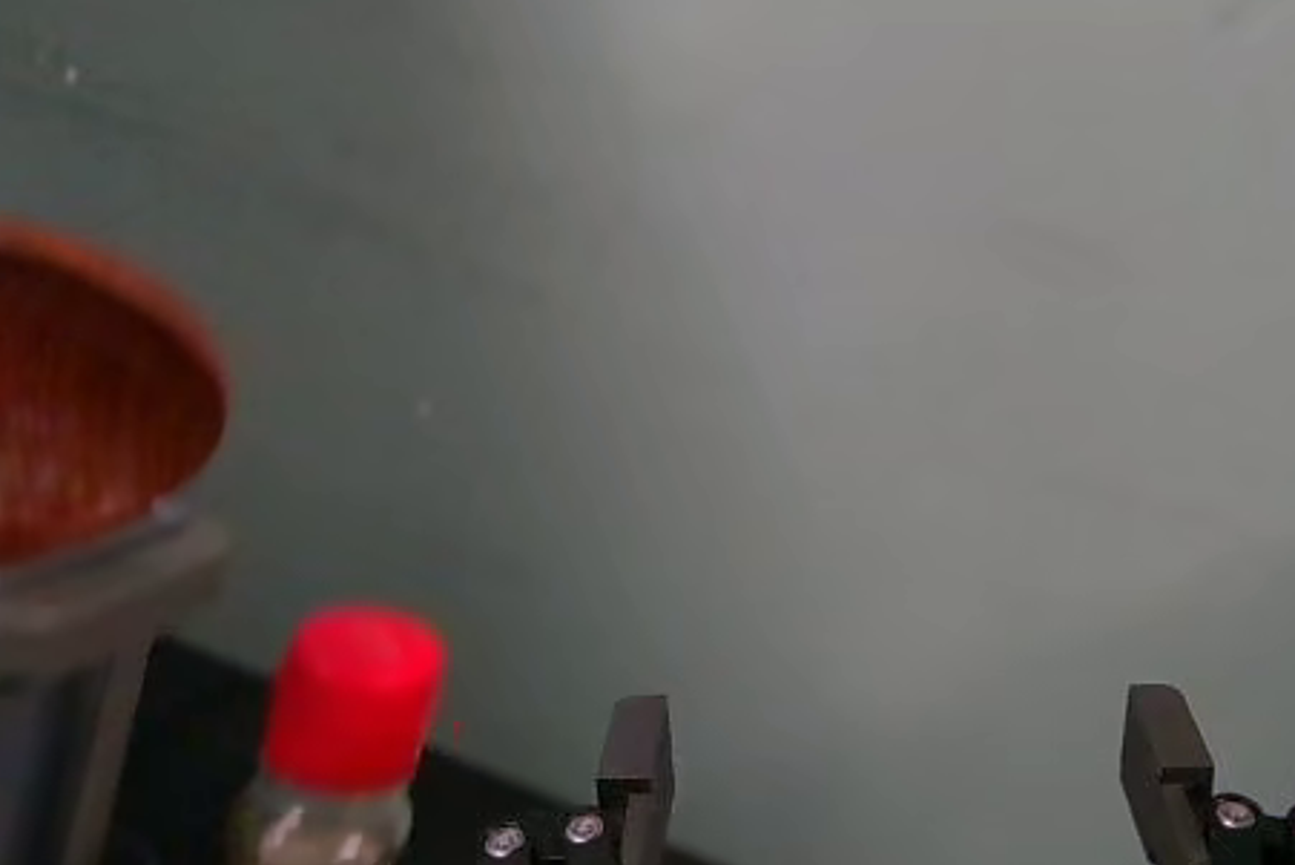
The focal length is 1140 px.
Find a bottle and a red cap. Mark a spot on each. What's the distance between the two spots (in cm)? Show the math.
Bottle: at (325, 811), depth ~ 22.2 cm
Red cap: at (357, 679), depth ~ 21.8 cm
Difference in the image plane ~ 2.9 cm
Depth difference = 22.2 - 21.8 = 0.4 cm
Straight-line distance = sqrt(difference in the image plane**2 + depth difference**2) = sqrt(2.9**2 + 0.4**2) = 2.9 cm
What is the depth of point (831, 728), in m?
0.758
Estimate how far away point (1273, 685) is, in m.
0.714
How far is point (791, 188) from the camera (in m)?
0.732
